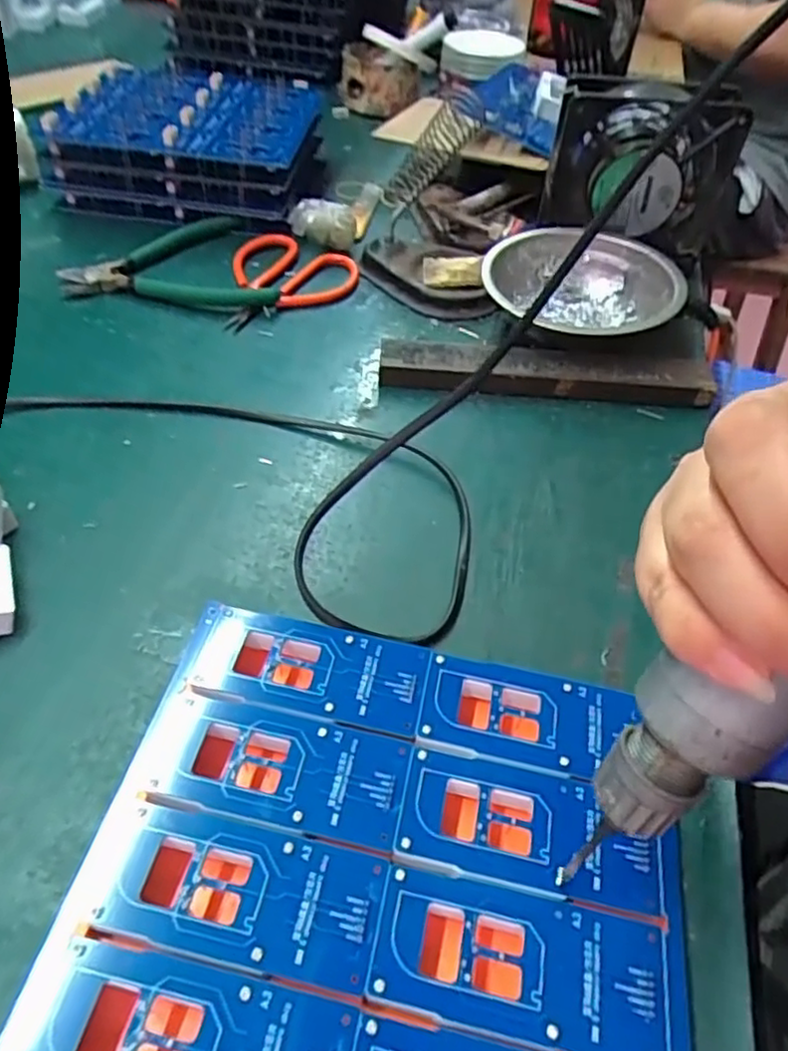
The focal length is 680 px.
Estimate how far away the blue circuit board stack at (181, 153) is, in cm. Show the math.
Edge pixels: (41, 130), (315, 159)
Actual size ≈ 22.6 cm
Apparent size = √((315 - 41)² + (159 - 130)²) = 276 px
Depth = focal length · actual size / apparent size = 680 · 22.6 / 276 = 55.7 cm
